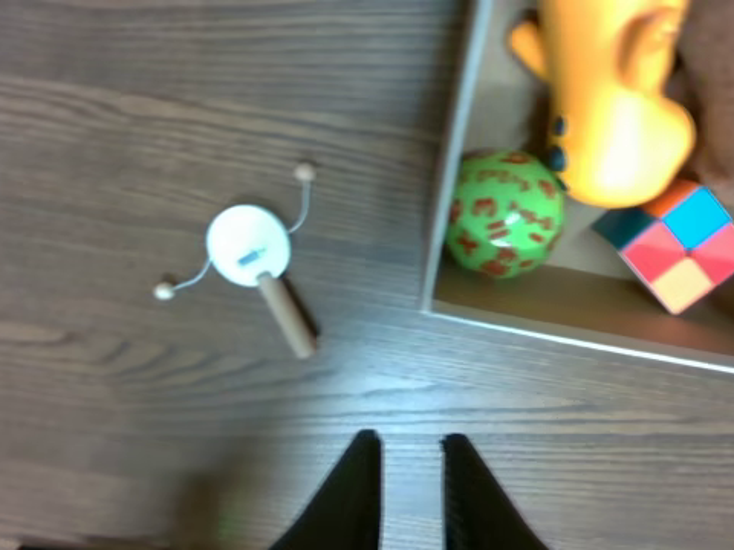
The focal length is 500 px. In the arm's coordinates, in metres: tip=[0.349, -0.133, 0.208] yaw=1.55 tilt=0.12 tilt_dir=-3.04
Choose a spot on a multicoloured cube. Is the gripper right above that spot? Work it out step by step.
Multicoloured cube: at (678, 239)
Spot straight below the gripper: (419, 254)
Offset right in the image ~ 0.129 m
Offset up in the image ~ 0.001 m
Image right, in the arm's axes = (cos(yaw), sin(yaw)) = (cos(1.55), sin(1.55)) = (0.021, 1.000)
Image up, in the arm's axes = (-sin(yaw), cos(yaw)) = (-1.000, 0.021)
Move = offset right * image right + offset up * image up = 0.129 * (0.021, 1.000) + 0.001 * (-1.000, 0.021) = (0.002, 0.129) m
Target = tip + move = (0.349, -0.133) + (0.002, 0.129) = (0.351, -0.004) m
Distance to move = sqrt(0.002**2 + 0.129**2) = 0.129 m
Lined up (within 0.02 m)? 0.129 >= 0.02, so no
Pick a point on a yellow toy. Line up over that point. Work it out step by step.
Yellow toy: at (595, 51)
Spot straight below the gripper: (419, 254)
Offset right in the image ~ 0.072 m
Offset up in the image ~ 0.085 m
Image right, in the arm's axes = (cos(yaw), sin(yaw)) = (cos(1.55), sin(1.55)) = (0.021, 1.000)
Image up, in the arm's axes = (-sin(yaw), cos(yaw)) = (-1.000, 0.021)
Move = offset right * image right + offset up * image up = 0.072 * (0.021, 1.000) + 0.085 * (-1.000, 0.021) = (-0.083, 0.074) m
Target = tip + move = (0.349, -0.133) + (-0.083, 0.074) = (0.266, -0.059) m
Distance to move = sqrt((-0.083)**2 + 0.074**2) = 0.111 m
Lined up before the move (within 0.02 m)? 0.111 >= 0.02, so no
